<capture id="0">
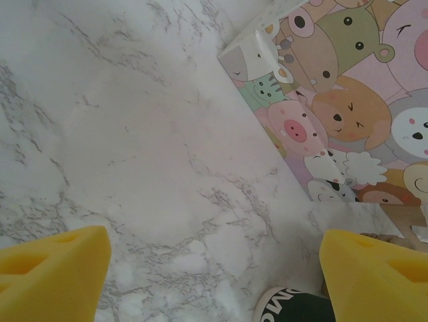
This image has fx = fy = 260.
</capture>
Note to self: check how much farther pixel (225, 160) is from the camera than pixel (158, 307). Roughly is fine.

by 5cm

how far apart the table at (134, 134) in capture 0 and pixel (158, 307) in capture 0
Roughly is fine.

Looks like 13cm.

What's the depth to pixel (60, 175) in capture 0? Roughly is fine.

Close to 17cm.

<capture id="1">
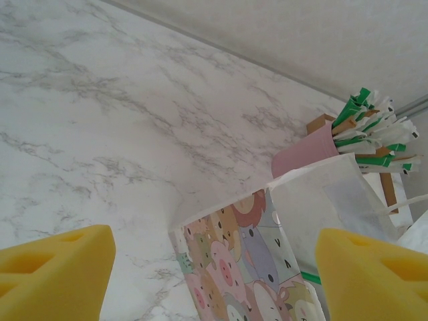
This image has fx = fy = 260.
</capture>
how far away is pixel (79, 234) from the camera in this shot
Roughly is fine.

I'd estimate 8cm.

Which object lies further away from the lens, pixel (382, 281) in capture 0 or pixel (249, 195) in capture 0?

I think pixel (249, 195) in capture 0.

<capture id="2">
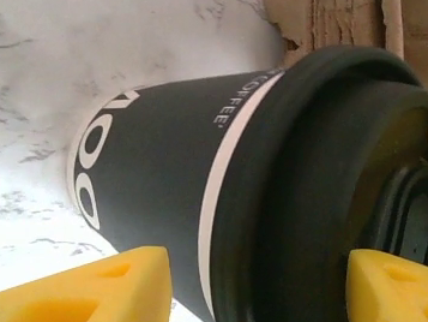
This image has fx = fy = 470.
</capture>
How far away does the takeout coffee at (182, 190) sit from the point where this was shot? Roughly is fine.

Close to 11cm.

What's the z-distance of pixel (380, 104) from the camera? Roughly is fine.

It's about 9cm away.

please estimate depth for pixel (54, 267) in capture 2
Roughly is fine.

18cm.

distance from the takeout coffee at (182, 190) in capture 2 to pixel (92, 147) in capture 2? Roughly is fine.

They're about 6cm apart.

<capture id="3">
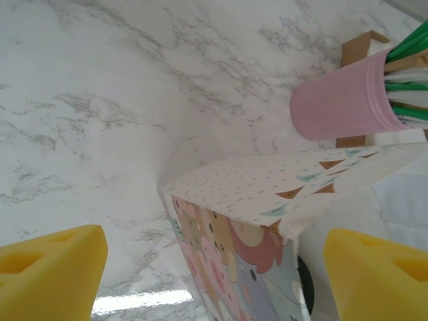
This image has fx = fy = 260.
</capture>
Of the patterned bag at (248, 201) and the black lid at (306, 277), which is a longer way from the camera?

The black lid, it's more distant.

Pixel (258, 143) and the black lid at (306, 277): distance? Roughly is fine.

roughly 21cm

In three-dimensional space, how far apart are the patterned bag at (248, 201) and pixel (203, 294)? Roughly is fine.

Estimated: 22cm.

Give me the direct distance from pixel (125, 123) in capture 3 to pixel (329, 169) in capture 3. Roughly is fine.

Looks like 26cm.

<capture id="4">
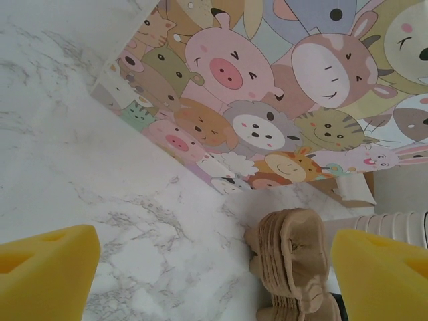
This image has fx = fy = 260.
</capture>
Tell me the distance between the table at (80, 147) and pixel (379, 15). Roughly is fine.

About 25cm, straight-line.

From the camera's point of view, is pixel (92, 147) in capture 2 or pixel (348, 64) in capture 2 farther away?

I think pixel (92, 147) in capture 2.

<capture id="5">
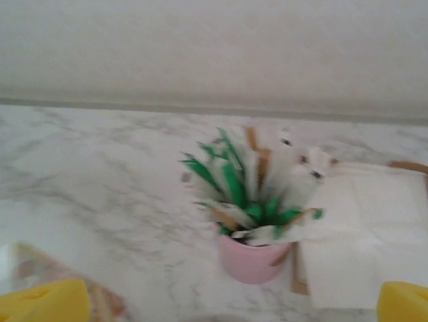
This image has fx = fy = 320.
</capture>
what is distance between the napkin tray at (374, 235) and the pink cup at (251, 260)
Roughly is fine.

roughly 20cm

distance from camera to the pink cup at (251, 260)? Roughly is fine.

Approximately 37cm.

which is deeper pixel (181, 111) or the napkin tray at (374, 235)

Pixel (181, 111).

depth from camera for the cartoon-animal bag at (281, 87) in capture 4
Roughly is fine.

I'd estimate 17cm.

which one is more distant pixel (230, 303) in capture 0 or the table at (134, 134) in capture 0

Pixel (230, 303) in capture 0, it's more distant.

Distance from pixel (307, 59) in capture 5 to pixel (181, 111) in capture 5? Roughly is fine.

Roughly 27cm.

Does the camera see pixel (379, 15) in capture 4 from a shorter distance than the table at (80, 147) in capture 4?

yes

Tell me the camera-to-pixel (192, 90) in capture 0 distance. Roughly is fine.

The camera is 23cm from pixel (192, 90) in capture 0.

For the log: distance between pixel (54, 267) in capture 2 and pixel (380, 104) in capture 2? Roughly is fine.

approx 14cm

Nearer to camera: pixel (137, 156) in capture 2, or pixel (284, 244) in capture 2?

Looks like pixel (284, 244) in capture 2.

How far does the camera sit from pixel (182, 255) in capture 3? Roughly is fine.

About 35cm from the camera.

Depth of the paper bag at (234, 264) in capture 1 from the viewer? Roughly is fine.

24cm, roughly.

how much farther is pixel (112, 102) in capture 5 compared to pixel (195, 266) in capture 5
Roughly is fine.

Close to 23cm.

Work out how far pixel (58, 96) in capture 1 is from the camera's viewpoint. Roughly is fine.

41cm or so.

